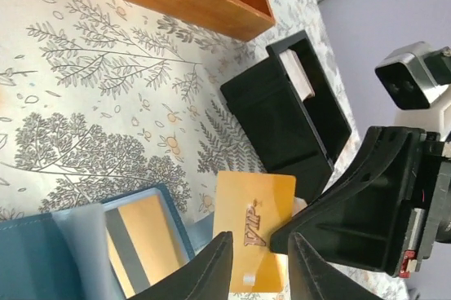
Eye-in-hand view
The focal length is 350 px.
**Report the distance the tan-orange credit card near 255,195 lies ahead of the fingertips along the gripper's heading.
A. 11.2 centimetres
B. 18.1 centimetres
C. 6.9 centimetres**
C

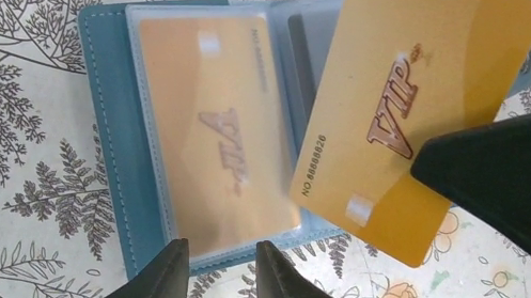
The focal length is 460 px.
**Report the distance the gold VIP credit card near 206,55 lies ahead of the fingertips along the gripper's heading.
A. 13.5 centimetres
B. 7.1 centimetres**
B

